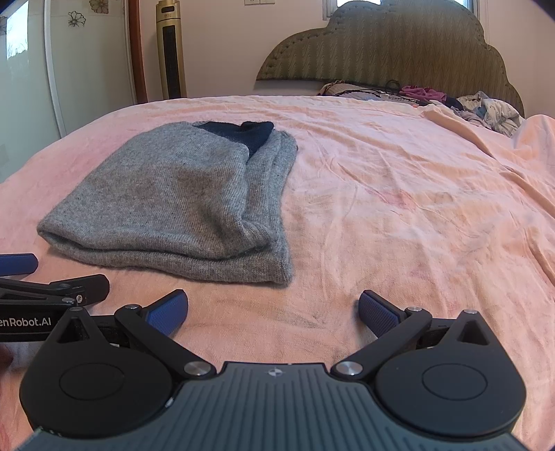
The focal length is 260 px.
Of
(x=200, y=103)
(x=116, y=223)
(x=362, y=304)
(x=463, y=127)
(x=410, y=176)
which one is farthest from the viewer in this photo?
(x=200, y=103)

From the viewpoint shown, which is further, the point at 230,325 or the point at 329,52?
the point at 329,52

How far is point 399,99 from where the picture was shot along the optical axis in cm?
102.0

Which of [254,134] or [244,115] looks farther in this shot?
[244,115]

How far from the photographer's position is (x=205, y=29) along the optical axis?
1096mm

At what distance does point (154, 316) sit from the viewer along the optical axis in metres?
0.090

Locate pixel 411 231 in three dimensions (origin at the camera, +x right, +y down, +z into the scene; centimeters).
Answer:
(11.0, -0.2, 19.0)

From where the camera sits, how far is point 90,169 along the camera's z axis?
0.310 m

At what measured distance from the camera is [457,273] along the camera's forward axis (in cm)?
15.2

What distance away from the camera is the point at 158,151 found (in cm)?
22.3

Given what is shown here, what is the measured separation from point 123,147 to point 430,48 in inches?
68.72

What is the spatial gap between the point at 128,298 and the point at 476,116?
1407 mm

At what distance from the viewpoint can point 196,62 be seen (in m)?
1.224

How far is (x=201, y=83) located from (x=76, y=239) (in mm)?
1498

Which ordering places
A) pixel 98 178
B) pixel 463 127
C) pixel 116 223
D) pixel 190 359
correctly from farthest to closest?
pixel 463 127
pixel 98 178
pixel 116 223
pixel 190 359

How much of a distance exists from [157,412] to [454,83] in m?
1.958

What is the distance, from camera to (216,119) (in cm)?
46.9

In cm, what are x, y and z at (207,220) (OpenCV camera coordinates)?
(-4.5, -0.9, 16.8)

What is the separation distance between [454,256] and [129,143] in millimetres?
337

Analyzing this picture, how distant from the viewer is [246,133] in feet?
0.976

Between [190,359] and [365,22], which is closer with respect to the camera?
[190,359]

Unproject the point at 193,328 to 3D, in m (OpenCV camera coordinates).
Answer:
(-0.046, 0.052, 0.131)

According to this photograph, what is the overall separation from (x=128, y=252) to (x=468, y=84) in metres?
2.019
